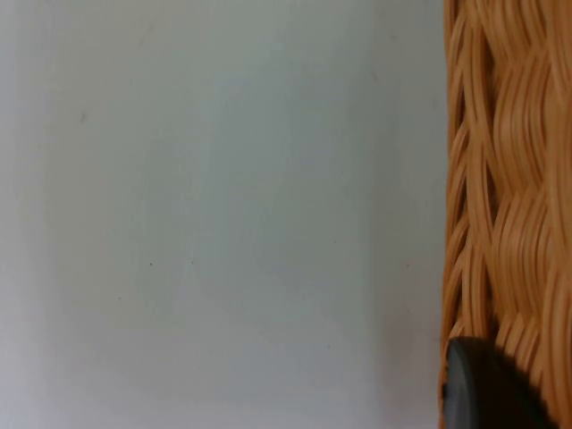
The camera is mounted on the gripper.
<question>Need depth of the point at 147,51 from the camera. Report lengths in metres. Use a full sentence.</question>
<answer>In camera coordinates, the point at 147,51 has a depth of 0.252 metres.</answer>
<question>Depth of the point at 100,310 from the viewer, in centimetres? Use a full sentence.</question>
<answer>The point at 100,310 sits 24.1 centimetres from the camera.</answer>
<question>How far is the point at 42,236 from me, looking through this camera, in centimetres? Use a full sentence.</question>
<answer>From the lens, the point at 42,236 is about 23.3 centimetres away.</answer>
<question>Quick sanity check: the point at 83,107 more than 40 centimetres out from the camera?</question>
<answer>no</answer>
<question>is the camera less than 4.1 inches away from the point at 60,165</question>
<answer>no</answer>
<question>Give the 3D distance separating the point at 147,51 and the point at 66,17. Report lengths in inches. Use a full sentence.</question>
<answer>The distance from the point at 147,51 to the point at 66,17 is 1.4 inches.</answer>
